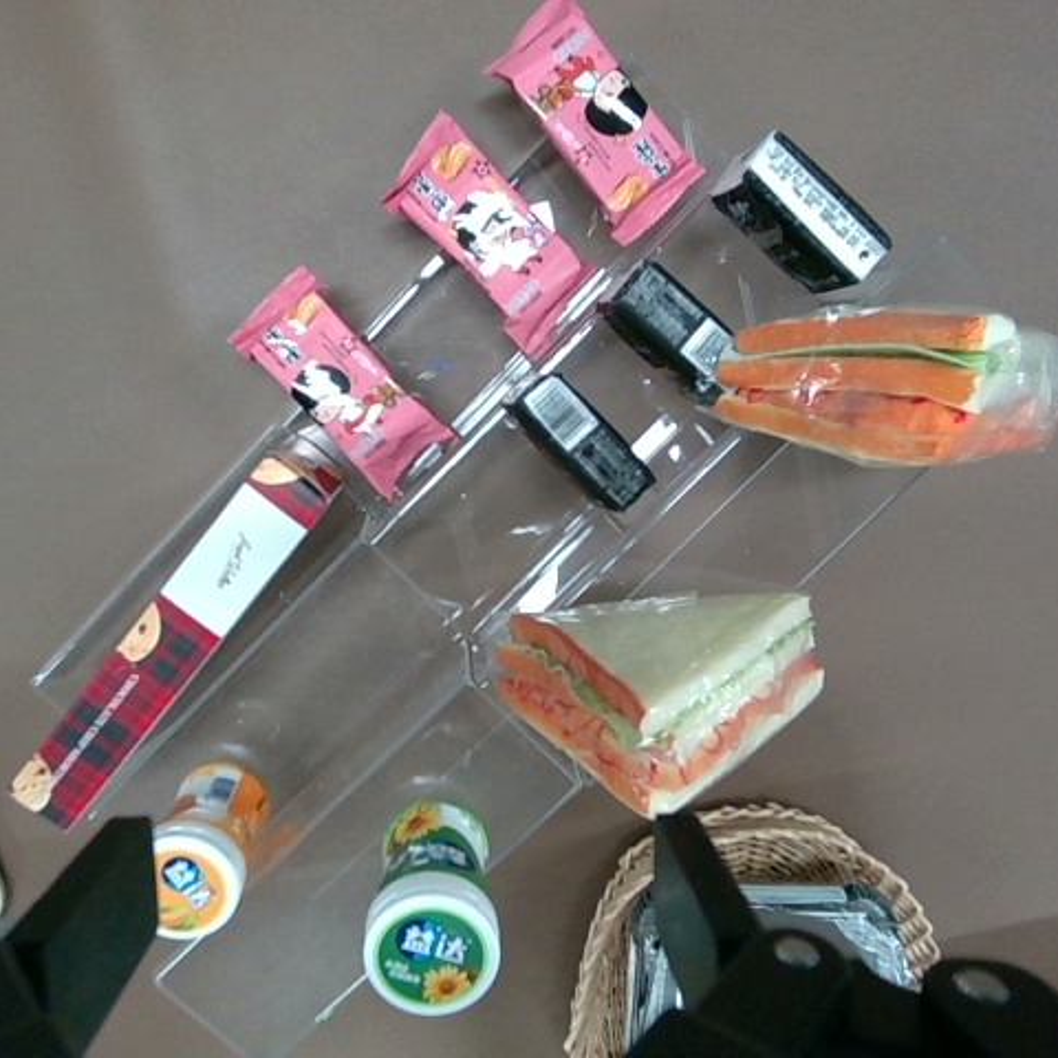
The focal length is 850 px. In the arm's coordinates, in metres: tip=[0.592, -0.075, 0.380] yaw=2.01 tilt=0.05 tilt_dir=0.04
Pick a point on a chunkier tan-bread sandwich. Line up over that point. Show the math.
Chunkier tan-bread sandwich: pixel (666, 691)
Where the gripper would land: (464, 510)
Offset right in the picture ≈ 0.077 m
Offset up in the picture ≈ -0.029 m
Picture right, in the arm's axes = (cos(yaw), sin(yaw)) = (cos(2.01), sin(2.01)) = (-0.425, 0.905)
Picture up, in the arm's axes = (-sin(yaw), cos(yaw)) = (-0.905, -0.425)
Move = offset right * picture right + offset up * picture up = 0.077 * (-0.425, 0.905) + (-0.029) * (-0.905, -0.425) = (-0.006, 0.082) m
Target = tip + move = (0.592, -0.075) + (-0.006, 0.082) = (0.586, 0.007) m
Distance to move = sqrt((-0.006)^2 + 0.082^2) = 0.082 m
Already lined up (within 0.02 m)? 0.082 >= 0.02, so no
